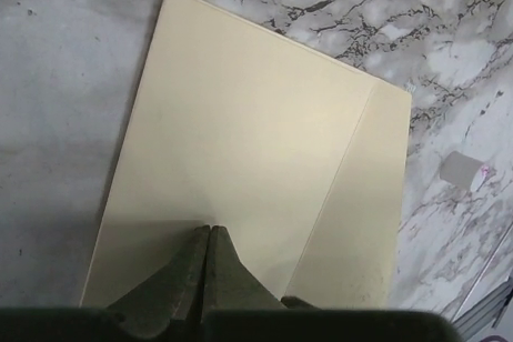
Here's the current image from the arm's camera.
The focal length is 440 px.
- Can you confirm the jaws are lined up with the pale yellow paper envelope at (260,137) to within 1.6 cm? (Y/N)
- N.
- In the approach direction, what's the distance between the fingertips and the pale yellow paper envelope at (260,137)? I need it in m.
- 0.026 m.
